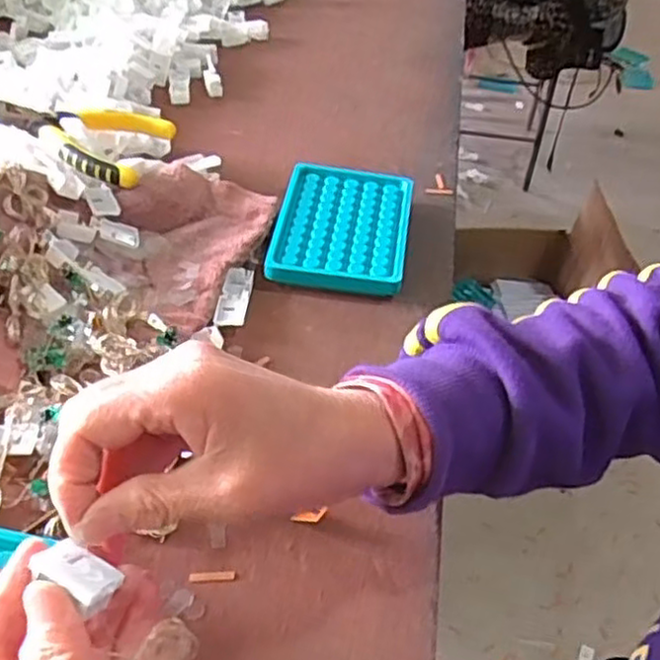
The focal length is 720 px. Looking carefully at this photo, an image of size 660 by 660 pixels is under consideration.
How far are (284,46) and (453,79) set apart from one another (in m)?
0.193

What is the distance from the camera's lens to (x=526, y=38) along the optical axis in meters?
1.711

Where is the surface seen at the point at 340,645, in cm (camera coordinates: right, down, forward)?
(0.4, 14.9, 32.6)

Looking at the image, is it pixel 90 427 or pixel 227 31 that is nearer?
pixel 90 427

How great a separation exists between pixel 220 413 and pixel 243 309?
0.247 metres

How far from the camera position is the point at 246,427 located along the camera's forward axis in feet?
0.801

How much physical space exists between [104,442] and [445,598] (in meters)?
1.001

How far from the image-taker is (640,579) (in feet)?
3.864

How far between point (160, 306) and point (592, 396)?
281 millimetres

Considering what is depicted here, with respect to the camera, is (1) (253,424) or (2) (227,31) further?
(2) (227,31)

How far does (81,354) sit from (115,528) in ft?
0.674

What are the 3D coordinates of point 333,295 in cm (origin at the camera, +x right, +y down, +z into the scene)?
(0.2, -2.1, 51.3)

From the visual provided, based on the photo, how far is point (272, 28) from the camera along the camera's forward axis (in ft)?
2.795

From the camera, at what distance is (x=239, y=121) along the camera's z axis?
2.259ft

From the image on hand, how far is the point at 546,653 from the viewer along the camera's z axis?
1.057 metres

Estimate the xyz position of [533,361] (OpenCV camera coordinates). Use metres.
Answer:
(0.088, 0.015, 0.315)

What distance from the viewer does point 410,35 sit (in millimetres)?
848

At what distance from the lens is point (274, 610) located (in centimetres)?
33.7

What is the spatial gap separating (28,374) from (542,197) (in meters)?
1.750

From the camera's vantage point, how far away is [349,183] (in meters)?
0.587
